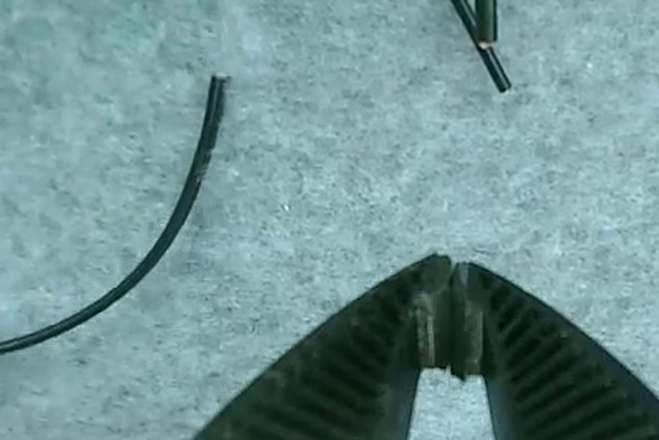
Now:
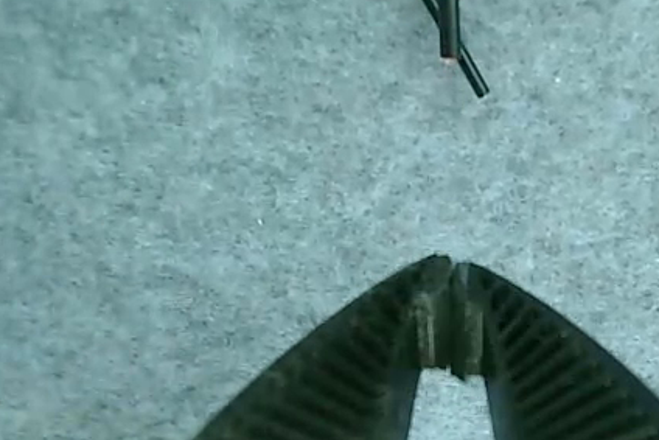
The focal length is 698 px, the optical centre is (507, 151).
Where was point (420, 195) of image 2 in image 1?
[447, 180]
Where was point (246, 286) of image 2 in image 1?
[271, 272]
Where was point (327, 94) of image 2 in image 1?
[356, 79]
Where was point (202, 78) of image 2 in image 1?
[230, 63]
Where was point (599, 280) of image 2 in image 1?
[625, 266]
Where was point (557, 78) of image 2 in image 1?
[588, 63]
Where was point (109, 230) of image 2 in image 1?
[135, 217]
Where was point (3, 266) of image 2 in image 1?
[28, 253]
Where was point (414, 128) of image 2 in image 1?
[442, 113]
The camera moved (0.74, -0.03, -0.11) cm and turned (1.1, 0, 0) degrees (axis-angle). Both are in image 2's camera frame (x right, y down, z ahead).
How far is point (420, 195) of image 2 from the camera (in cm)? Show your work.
Same point in image 1: (447, 180)
Lens distortion: small
Without the rotation = (447, 180) rotated by (-1.1, 0, 0) degrees = (447, 193)
Parallax in x = 447 - 420 = 27 px
Pixels from centre = 447 - 507 = -60 px
Depth = (focal length * move right - pixels from centre * move ahead) / parallax = (698 * 0.74 - (-60) * (-0.11)) / 27 = (516.52 - 6.6) / 27 = 509.92 / 27 = 18.9 cm
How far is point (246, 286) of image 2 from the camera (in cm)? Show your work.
Same point in image 1: (271, 272)
Lens distortion: small
Without the rotation = (271, 272) rotated by (-1.1, 0, 0) degrees = (270, 286)
Parallax in x = 270 - 246 = 24 px
Pixels from centre = 270 - 507 = -237 px
Depth = (focal length * move right - pixels from centre * move ahead) / parallax = (698 * 0.74 - (-237) * (-0.11)) / 24 = (516.52 - 26.07) / 24 = 490.45 / 24 = 20.4 cm
